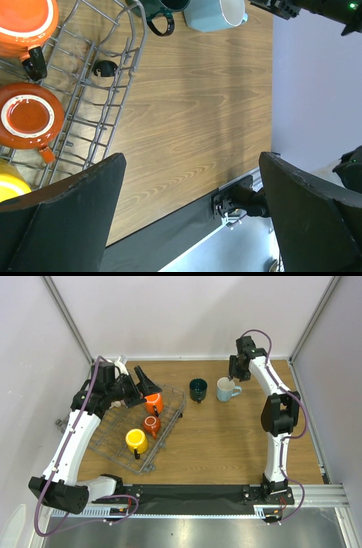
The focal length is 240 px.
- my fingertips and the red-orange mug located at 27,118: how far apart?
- Approximately 22.5 centimetres
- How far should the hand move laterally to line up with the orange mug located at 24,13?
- Left 17.1 centimetres
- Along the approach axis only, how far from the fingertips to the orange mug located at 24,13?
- Approximately 16.1 centimetres
